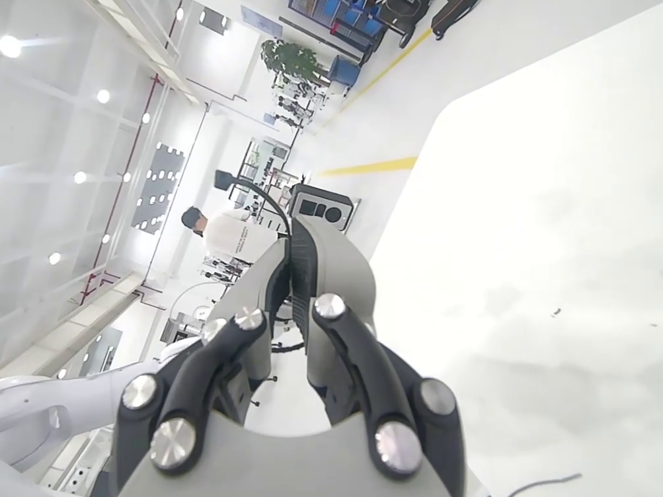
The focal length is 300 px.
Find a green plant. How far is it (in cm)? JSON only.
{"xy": [287, 58], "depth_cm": 527.1}
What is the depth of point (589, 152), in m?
0.361
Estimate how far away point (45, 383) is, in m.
0.495
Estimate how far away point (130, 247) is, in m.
7.265
